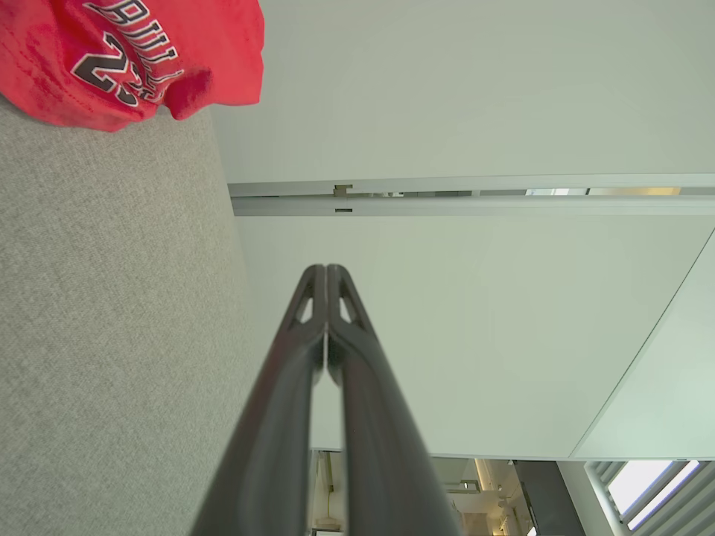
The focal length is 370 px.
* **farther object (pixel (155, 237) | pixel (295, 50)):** pixel (295, 50)
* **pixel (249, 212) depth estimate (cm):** 73.3
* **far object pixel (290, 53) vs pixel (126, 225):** pixel (290, 53)
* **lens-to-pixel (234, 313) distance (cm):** 38.2
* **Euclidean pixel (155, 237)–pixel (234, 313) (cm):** 16.6
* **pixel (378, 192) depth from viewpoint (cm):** 71.0
